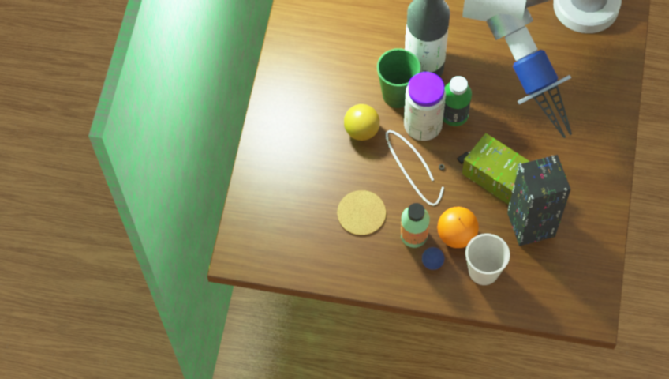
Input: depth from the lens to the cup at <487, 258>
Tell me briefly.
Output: Depth: 2.38 meters.
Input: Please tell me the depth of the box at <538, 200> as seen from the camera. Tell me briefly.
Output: Looks like 2.22 meters.
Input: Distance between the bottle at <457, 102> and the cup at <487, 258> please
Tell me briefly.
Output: roughly 0.29 meters
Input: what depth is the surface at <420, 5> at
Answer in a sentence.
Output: That's 2.34 meters.
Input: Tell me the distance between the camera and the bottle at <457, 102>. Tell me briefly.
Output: About 2.42 meters from the camera.
